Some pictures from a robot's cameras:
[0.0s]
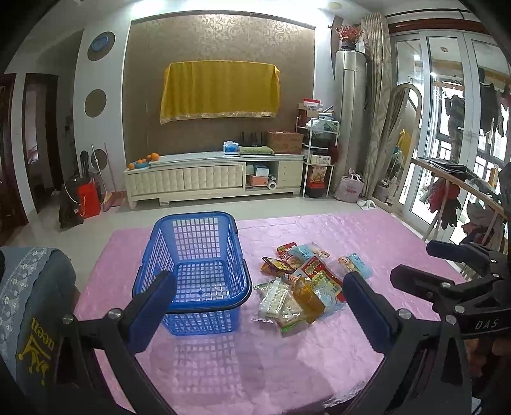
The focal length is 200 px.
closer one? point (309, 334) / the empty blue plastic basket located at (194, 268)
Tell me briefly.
Point (309, 334) is closest.
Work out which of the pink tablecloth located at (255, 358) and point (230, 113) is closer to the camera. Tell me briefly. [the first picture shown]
Looks like the pink tablecloth located at (255, 358).
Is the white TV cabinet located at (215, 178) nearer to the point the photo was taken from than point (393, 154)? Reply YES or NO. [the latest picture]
YES
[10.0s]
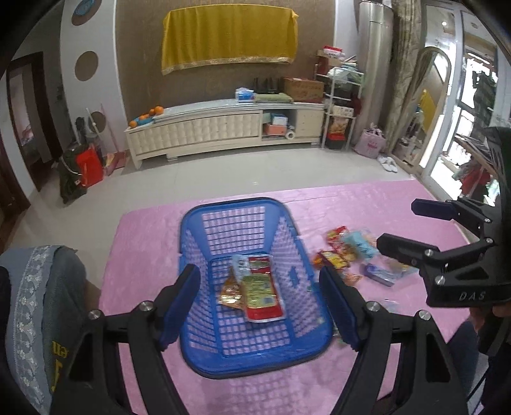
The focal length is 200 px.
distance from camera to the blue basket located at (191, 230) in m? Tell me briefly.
Around 0.28 m.
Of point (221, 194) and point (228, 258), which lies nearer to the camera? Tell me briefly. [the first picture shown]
Point (228, 258) sits closer.
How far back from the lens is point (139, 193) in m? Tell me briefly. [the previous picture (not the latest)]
Maybe 1.39 m.
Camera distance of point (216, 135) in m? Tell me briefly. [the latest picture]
1.31 m or so.
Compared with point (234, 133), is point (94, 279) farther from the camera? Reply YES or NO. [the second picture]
NO
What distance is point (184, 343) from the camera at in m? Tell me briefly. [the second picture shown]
0.15 m from the camera.
